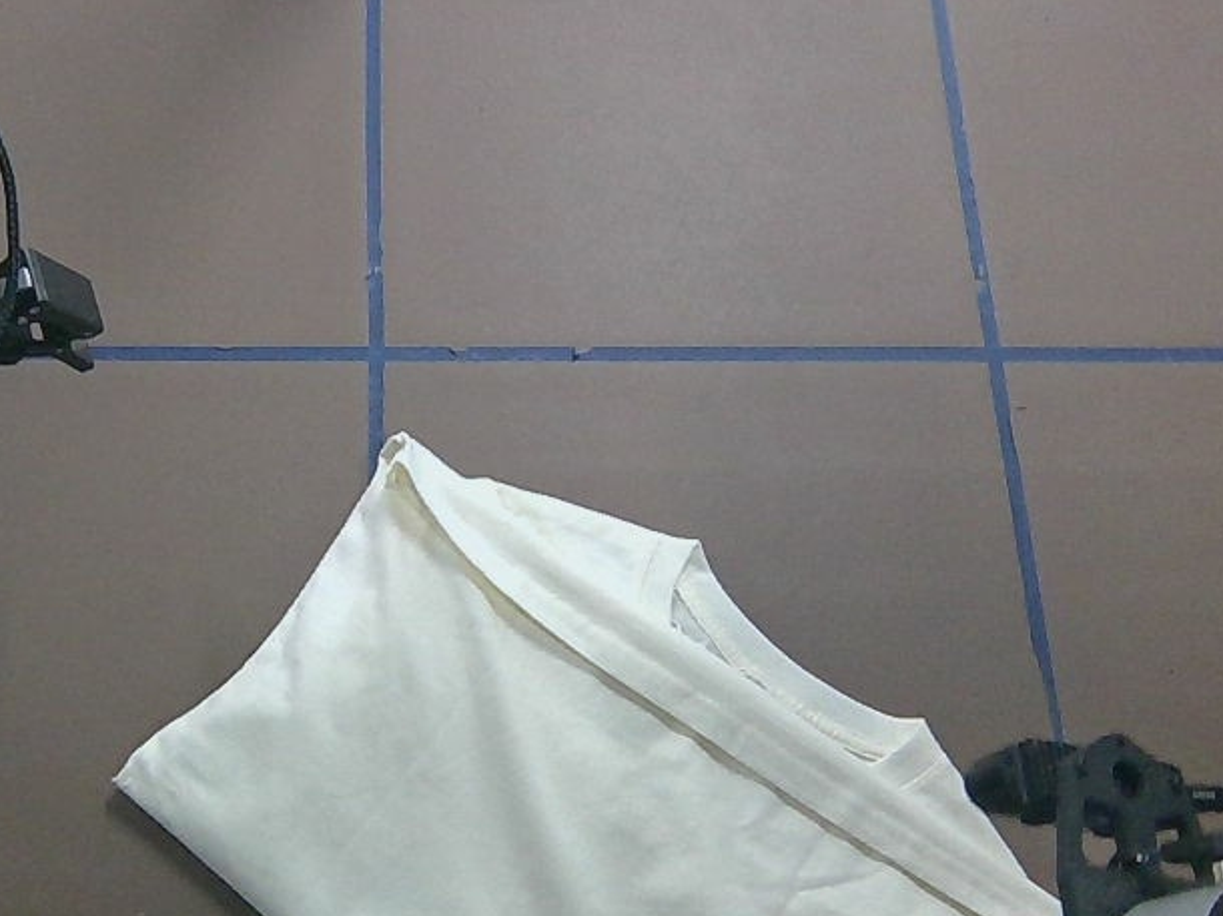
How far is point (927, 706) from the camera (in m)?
0.820
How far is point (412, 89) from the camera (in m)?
0.974
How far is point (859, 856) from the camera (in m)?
0.778
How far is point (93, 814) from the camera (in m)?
0.793
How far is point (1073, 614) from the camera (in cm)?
83.9
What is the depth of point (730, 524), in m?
0.859
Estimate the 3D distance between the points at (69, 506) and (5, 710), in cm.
13.0
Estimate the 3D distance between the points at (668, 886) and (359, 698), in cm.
19.9
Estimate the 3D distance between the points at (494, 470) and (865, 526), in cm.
23.0
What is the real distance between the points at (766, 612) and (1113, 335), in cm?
30.4
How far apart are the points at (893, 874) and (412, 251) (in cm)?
48.2
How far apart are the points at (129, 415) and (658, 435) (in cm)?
33.5
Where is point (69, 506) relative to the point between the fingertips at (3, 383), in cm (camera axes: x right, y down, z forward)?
0.3, 6.2, 13.1
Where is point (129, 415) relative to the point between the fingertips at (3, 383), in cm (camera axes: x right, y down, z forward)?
3.4, 0.5, 16.0
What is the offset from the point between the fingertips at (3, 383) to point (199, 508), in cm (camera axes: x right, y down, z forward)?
8.2, 6.3, 13.2
